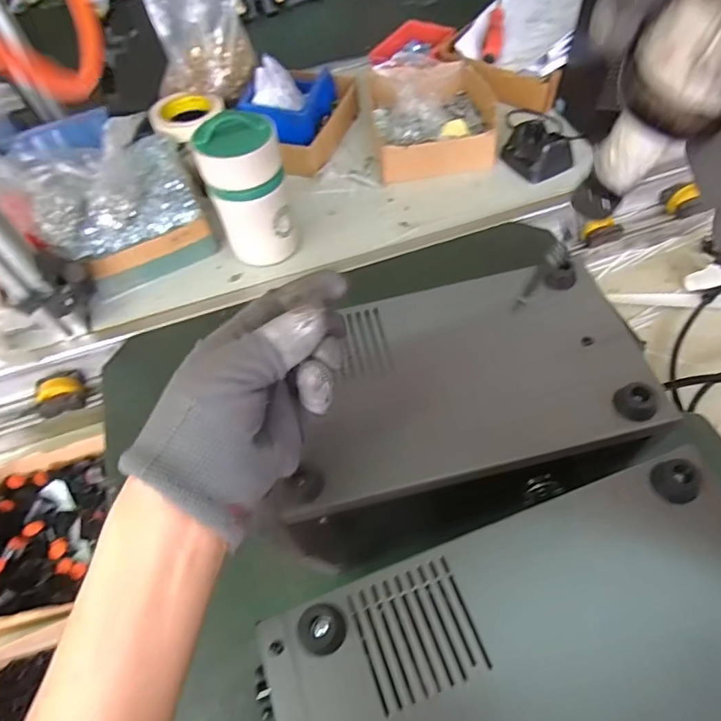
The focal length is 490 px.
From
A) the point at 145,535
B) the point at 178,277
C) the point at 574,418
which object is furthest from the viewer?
the point at 178,277

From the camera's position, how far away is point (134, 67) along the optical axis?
1131mm

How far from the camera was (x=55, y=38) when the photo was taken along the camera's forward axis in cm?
144.7

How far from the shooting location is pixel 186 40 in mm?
864

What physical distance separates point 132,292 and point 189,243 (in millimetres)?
99

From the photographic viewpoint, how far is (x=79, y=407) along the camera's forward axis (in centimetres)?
63.1

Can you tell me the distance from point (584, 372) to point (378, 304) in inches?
6.32

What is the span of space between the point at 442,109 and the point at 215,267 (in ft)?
1.52

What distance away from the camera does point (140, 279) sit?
67.9 centimetres

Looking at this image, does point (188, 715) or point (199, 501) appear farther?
point (188, 715)

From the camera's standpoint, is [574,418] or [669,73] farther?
[574,418]

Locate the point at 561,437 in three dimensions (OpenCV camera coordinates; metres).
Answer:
(0.149, 0.058, 0.347)

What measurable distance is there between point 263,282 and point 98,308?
0.21 m

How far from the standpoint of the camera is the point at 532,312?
1.181ft

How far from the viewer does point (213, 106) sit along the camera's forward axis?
0.83 metres

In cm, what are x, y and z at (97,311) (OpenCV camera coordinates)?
(-33.9, -5.8, 66.2)

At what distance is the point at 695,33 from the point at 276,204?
0.55m

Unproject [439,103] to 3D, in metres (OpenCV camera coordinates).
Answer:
(0.133, -0.415, 0.845)

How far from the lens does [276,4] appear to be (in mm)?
1176

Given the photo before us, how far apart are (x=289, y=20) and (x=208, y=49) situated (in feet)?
1.59

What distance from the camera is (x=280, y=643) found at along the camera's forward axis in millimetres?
243

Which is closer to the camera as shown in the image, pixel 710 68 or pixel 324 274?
pixel 710 68

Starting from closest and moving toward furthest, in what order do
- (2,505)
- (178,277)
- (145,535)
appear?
1. (145,535)
2. (2,505)
3. (178,277)
